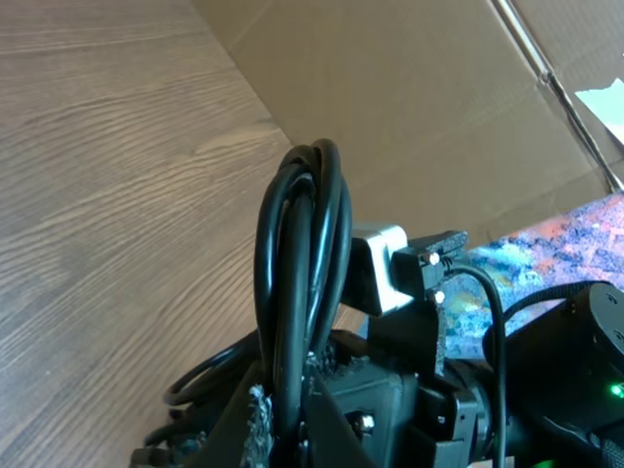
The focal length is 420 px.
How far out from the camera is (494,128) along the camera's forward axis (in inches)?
28.06

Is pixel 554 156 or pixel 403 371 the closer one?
pixel 403 371

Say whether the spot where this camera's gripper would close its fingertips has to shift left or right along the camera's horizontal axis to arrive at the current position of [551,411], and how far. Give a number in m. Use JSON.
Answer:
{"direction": "right", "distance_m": 0.125}

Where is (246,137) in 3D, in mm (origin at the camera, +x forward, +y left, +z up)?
(786, 124, 181)

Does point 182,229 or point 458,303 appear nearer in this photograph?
point 182,229

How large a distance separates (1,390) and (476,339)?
0.77m

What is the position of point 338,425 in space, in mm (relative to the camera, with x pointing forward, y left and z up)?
(65, -4, -30)

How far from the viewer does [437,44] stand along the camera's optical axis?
699 mm

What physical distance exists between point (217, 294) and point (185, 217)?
0.397 feet

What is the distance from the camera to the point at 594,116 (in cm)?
64.8

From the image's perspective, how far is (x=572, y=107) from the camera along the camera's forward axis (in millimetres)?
655

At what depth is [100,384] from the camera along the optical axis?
435 millimetres

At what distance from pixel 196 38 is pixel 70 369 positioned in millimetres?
644

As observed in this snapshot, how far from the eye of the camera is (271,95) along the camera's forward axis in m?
0.86

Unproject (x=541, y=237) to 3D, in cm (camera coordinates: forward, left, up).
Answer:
(75.6, -40.0, -0.6)

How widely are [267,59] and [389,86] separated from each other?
25.2cm

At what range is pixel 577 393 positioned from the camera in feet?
0.67

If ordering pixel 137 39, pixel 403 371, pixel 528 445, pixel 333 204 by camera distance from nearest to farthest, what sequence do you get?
pixel 333 204
pixel 403 371
pixel 528 445
pixel 137 39

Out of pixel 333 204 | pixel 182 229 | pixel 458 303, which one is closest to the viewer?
pixel 333 204

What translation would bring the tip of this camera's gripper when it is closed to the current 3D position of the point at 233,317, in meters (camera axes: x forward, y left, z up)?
(0.501, 0.107, -0.085)

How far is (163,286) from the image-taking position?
535mm

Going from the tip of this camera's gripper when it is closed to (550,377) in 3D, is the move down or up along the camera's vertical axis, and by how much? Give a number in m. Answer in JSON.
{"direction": "down", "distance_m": 0.036}

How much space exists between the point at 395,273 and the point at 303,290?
0.403ft

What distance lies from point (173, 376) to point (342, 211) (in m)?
0.47

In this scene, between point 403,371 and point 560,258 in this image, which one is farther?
point 560,258

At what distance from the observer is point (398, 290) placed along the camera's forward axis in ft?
0.66

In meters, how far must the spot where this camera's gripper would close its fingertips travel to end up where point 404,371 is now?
0.11
